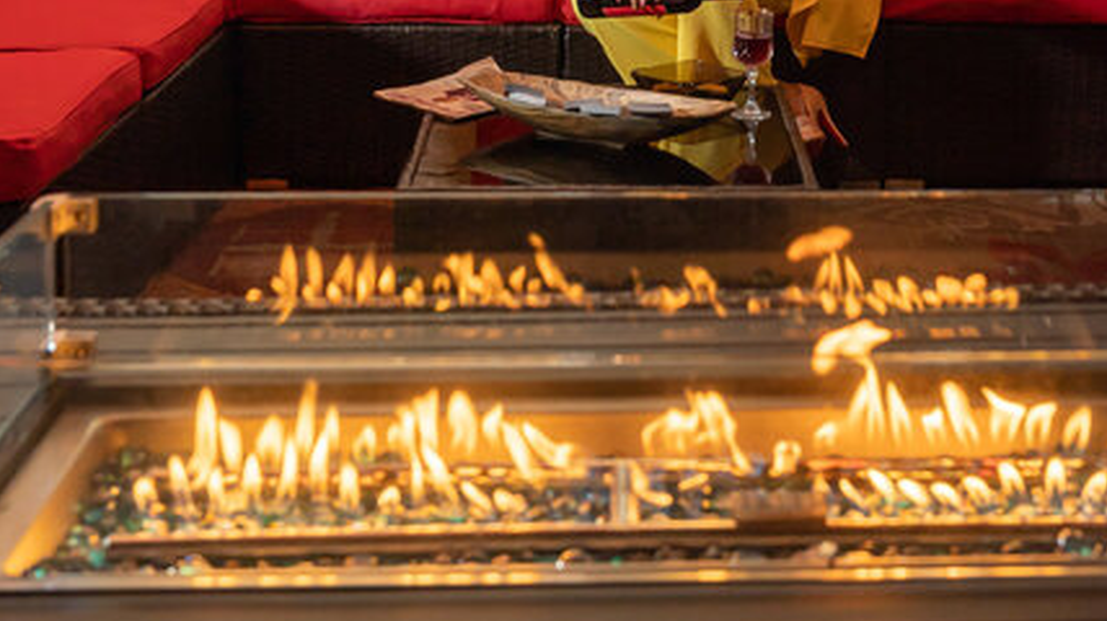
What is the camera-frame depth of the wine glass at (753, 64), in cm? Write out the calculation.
Opposite edges: (752, 3), (752, 131)
Physical size across the line of sight ~ 20.1 cm
Size in the image = 131 - 3 = 128 px
Focal length ~ 2230 px
Depth = focal length * physical size / size in the image = 2230 * 20.1 / 128 = 350.2 cm
